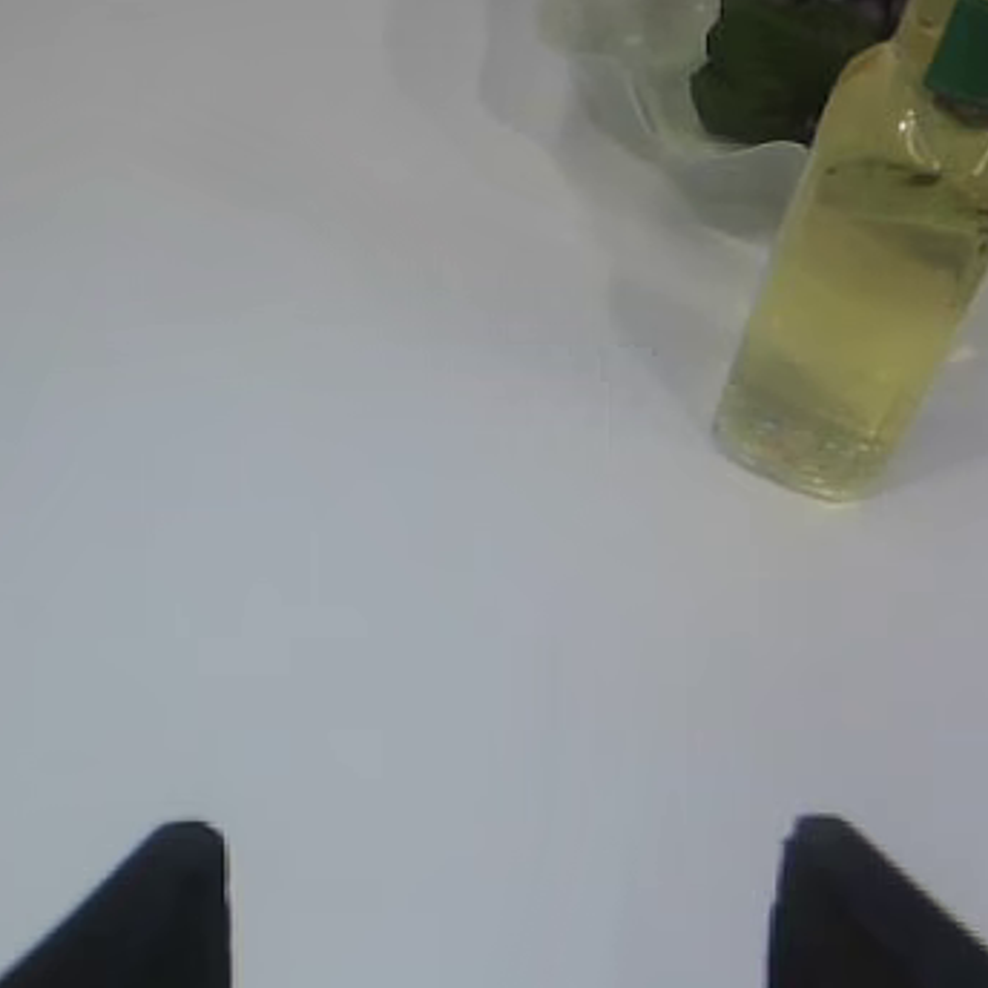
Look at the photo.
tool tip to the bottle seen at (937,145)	12.2 in
